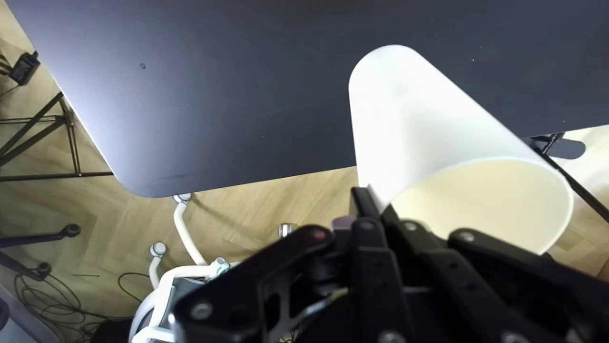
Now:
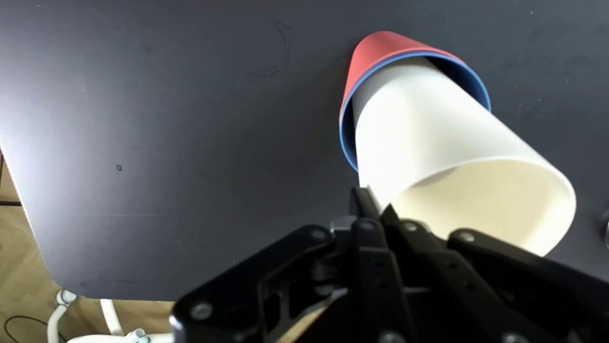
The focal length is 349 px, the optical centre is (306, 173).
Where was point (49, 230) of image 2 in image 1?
[108, 140]
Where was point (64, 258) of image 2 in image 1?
[127, 164]
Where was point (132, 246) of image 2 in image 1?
[175, 141]
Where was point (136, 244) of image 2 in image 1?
[178, 138]
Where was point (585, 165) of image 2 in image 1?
out of view
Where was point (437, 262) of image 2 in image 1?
on the gripper
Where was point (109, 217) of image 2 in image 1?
[149, 117]
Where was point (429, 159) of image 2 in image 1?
moved
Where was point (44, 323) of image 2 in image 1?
[145, 275]
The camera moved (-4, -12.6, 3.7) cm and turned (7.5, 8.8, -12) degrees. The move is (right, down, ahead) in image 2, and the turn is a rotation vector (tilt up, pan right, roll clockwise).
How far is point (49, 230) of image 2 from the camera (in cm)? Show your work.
In image 1: (108, 140)
Lens distortion: small
With the camera's turn undone = (108, 140) rotated by (-7.5, -8.8, 12) degrees = (41, 134)
Disparity in y = 134 - 230 = -96 px
Pixels from centre = 134 - 173 = -39 px
Depth = (focal length * move down - pixels from centre * move ahead) / disparity = (349 * (-12.6) - (-39) * 3.7) / (-96) = (-4397.4 - (-144.3)) / (-96) = -4253.1 / (-96) = 44.3 cm
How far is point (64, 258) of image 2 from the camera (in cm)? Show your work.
In image 1: (127, 164)
Lens distortion: small
With the camera's turn undone = (127, 164) rotated by (-7.5, -8.8, 12) degrees = (55, 164)
Disparity in y = 164 - 258 = -94 px
Pixels from centre = 164 - 173 = -9 px
Depth = (focal length * move down - pixels from centre * move ahead) / disparity = (349 * (-12.6) - (-9) * 3.7) / (-94) = (-4397.4 - (-33.3)) / (-94) = -4364.1 / (-94) = 46.4 cm
